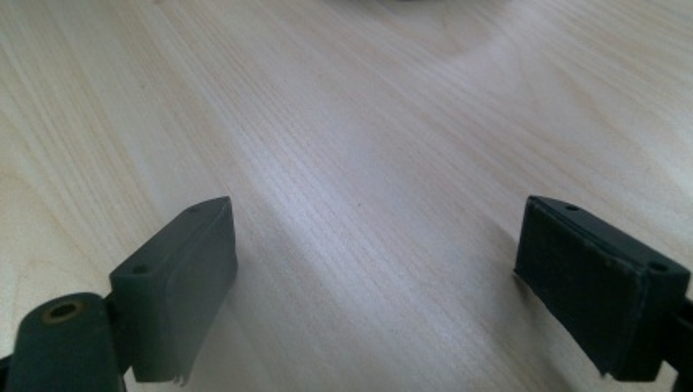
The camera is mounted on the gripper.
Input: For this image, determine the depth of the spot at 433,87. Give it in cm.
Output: 13.5
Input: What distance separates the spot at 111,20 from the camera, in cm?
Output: 15.7
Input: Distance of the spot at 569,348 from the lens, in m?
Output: 0.092
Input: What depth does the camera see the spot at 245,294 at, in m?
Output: 0.099
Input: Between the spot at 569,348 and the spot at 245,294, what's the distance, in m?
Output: 0.087
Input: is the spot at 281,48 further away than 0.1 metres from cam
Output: yes
